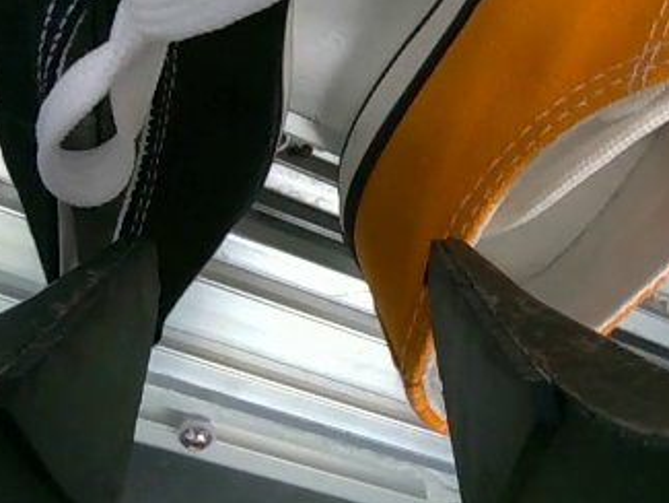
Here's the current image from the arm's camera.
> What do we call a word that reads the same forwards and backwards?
A word that reads the same in both directions is called a palindrome.
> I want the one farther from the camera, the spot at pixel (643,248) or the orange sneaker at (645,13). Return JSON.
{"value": "spot at pixel (643,248)"}
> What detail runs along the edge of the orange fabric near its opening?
A double row of pale stitching follows the edge.
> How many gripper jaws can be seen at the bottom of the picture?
Two jaws.
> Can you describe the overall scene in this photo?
A gripper's two dark jaws reach in from the bottom of the view, near a black shoe with a white lace on the left and an orange shoe on the right. Behind them are silvery metal rails or strips running at a slant.
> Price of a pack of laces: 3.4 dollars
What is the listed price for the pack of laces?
3.4 dollars.
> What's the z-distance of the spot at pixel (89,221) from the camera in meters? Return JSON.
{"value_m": 0.136}
